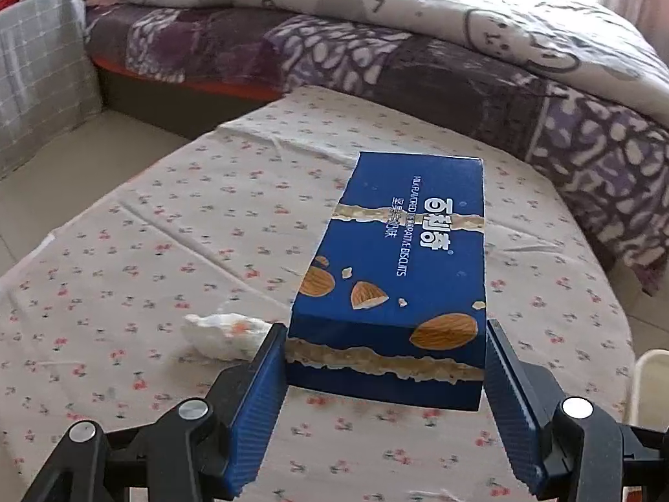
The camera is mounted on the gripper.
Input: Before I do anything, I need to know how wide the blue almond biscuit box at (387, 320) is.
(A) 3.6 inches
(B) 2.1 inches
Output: B
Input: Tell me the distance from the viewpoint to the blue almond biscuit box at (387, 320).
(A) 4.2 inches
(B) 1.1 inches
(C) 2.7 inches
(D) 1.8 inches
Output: A
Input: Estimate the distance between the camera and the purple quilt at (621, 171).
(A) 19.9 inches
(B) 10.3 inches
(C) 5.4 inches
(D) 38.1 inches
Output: A
